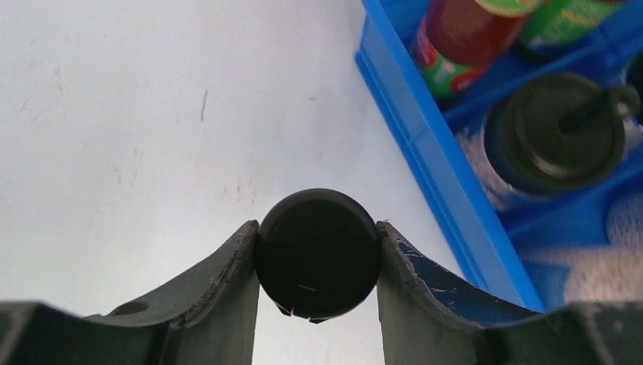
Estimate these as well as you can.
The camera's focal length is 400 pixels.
How big is the depth gap between the spot at <210, 123> and the spot at <294, 215>, in inches? Round it. Tell me briefly.
Just about 7 inches.
How big is the depth gap between the spot at <621, 50> and the spot at <471, 40>, in inches? Round it. Tell me briefly.
Just about 3 inches.
Guess how far the spot at <14, 94> is from the lens. [inches] Round it. Tell me briefly.
12 inches.
